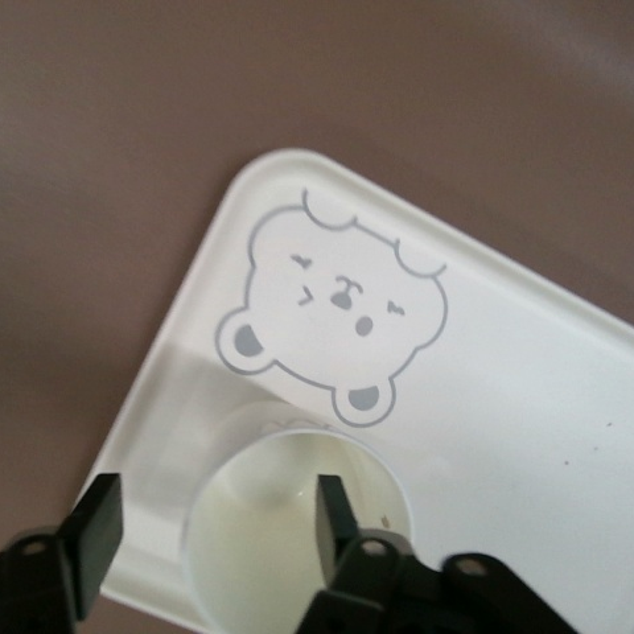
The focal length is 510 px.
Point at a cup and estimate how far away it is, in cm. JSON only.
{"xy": [272, 542], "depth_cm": 11.9}
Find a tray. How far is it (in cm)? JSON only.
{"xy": [536, 396], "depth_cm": 25.8}
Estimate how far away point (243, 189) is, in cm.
23.2
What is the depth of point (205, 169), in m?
0.235
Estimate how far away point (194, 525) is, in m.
0.171
